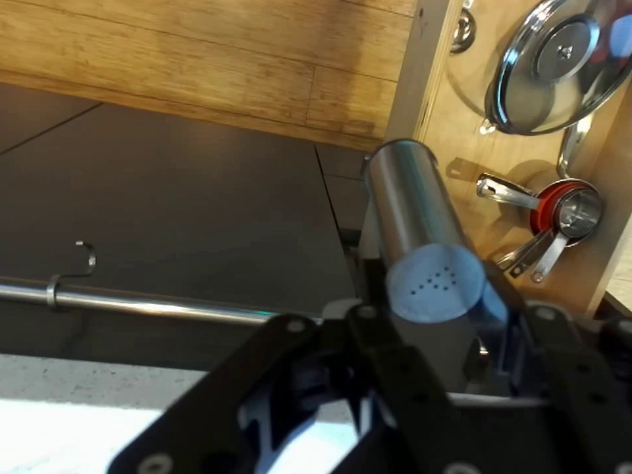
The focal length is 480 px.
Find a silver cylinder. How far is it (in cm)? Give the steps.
Location: (435, 268)
Opposite edges: (379, 238), (459, 223)
Size in pixels = sqrt((459 - 379)**2 + (238 - 223)**2) = 81 px
True size ~ 2.6 cm
Depth = focal length * true size / size in pixels = 480 * 2.6 / 81 = 15.4 cm
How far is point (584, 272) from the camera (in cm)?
56.7
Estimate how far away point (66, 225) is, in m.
0.467
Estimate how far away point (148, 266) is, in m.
0.430
